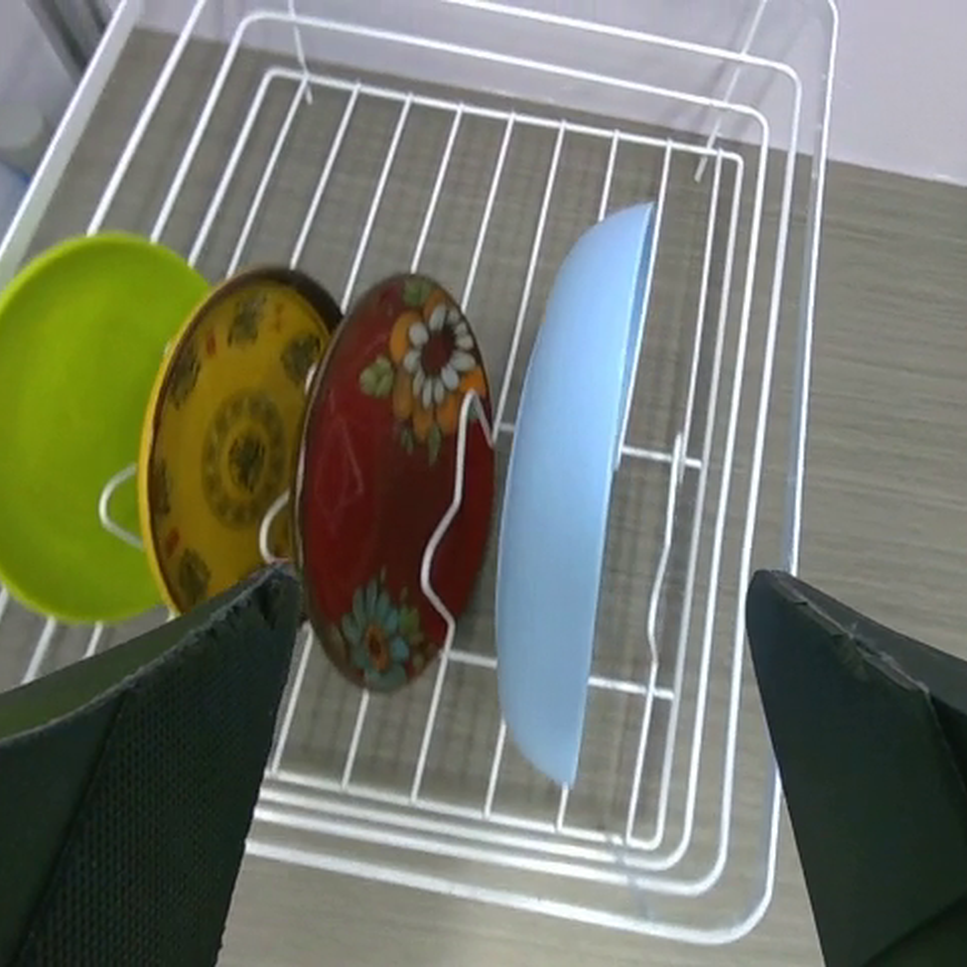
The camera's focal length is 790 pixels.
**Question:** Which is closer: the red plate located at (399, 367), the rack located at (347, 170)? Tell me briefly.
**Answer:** It's the red plate.

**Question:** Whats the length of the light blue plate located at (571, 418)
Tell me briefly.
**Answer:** 15.3 cm.

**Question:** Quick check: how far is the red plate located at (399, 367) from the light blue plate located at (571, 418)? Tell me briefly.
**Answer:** About 13.1 cm.

